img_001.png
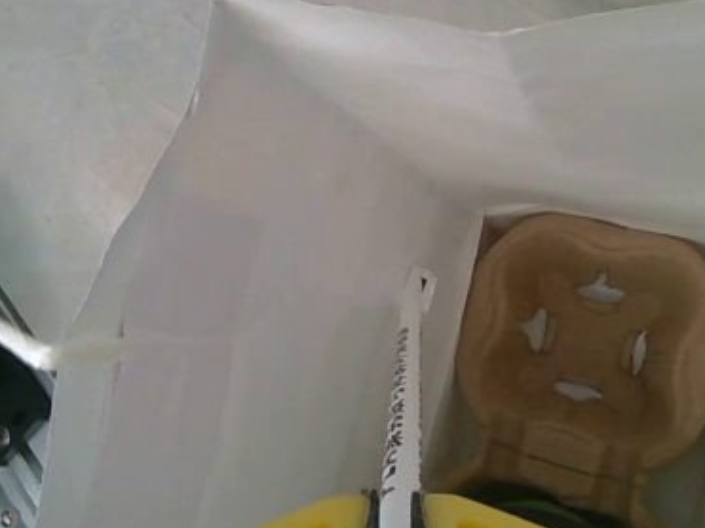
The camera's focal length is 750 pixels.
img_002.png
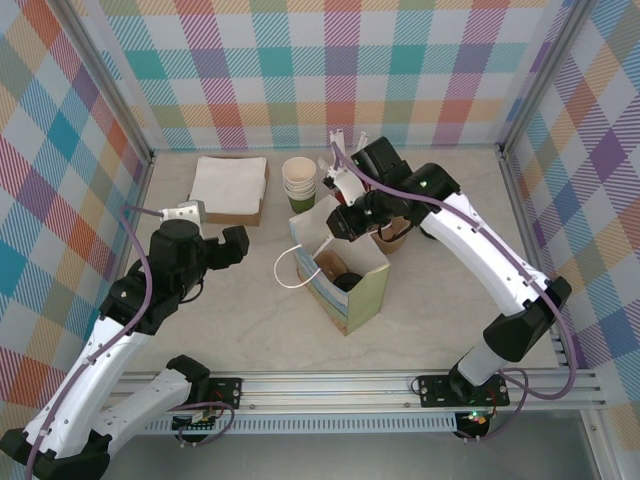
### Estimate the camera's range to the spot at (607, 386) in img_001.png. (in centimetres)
34.7 cm

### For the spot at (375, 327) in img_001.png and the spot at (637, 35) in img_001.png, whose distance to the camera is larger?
the spot at (375, 327) in img_001.png

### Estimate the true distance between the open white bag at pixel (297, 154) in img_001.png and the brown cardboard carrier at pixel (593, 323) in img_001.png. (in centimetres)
22.3 cm

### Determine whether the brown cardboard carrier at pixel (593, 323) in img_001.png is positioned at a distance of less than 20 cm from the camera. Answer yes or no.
no

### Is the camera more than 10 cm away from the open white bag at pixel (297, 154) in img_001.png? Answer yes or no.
yes

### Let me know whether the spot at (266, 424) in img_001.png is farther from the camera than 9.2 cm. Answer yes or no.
yes

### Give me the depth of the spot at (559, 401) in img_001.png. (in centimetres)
34.5 cm

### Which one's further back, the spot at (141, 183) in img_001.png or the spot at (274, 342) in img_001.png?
the spot at (141, 183) in img_001.png

